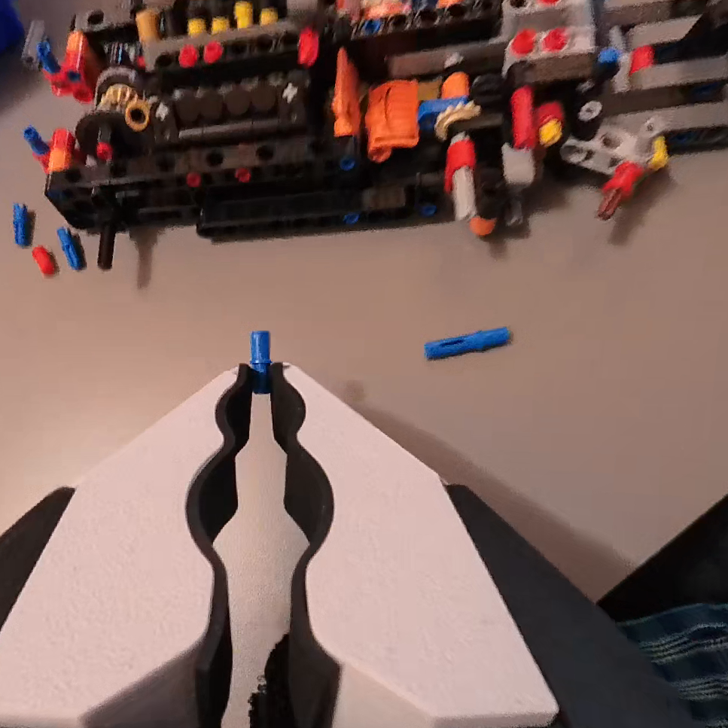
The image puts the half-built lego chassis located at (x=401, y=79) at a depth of 8.2 inches.
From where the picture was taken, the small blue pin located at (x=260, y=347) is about 5.8 inches away.
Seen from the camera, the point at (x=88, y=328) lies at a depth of 8.0 inches.
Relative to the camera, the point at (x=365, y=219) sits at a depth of 8.1 inches.
